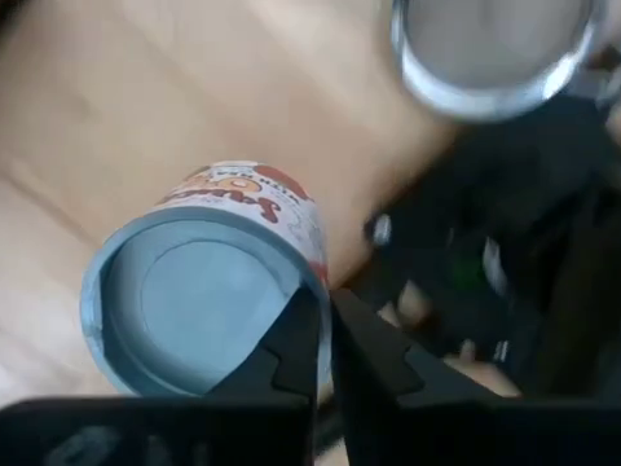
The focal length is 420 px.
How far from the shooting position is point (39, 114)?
0.210 m

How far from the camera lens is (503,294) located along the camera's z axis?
0.738 ft

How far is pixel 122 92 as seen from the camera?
210 millimetres

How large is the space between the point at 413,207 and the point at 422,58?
0.074 metres

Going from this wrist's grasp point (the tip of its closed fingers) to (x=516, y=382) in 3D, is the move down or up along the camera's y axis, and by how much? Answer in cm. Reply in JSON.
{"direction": "down", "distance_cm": 6.5}

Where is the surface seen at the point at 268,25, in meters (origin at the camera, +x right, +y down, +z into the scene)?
(-0.021, -0.102, 0.204)

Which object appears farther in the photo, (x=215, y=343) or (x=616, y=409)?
(x=215, y=343)

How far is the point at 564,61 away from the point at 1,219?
0.303m

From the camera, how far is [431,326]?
24.4cm

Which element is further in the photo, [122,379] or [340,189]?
[340,189]

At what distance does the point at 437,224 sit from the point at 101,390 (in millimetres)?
234

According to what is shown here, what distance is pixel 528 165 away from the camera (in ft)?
0.542

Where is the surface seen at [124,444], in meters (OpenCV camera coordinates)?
(-0.015, 0.017, 0.032)

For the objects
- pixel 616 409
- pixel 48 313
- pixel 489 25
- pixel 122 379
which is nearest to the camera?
pixel 616 409

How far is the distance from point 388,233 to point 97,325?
162 mm

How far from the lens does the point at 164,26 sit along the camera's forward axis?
202 mm

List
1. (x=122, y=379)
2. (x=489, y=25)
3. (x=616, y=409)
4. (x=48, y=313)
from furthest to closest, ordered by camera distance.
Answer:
(x=48, y=313) > (x=489, y=25) > (x=122, y=379) > (x=616, y=409)

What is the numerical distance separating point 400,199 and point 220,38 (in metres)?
0.123

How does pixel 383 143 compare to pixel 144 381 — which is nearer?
pixel 144 381

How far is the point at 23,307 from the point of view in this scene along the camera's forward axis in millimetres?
243

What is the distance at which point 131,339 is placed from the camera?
107mm

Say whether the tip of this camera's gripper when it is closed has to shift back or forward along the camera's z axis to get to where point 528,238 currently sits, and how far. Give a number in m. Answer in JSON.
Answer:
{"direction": "forward", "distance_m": 0.069}

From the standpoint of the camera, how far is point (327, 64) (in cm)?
21.1

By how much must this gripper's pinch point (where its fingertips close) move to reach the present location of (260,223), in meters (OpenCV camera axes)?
(-0.015, -0.021, -0.020)

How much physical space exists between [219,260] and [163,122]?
5.61 inches

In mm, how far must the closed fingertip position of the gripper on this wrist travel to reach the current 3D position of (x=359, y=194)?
132

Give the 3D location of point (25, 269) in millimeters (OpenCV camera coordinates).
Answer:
(-169, 22, 236)
